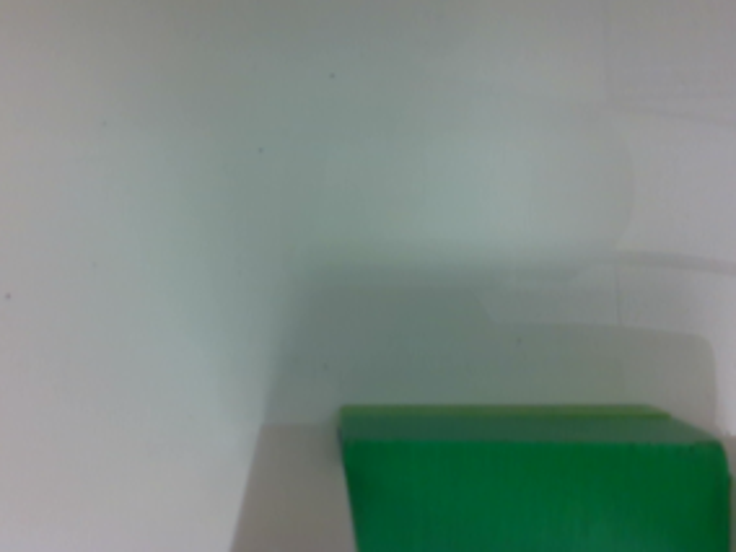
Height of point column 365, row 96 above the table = 0.0 inches
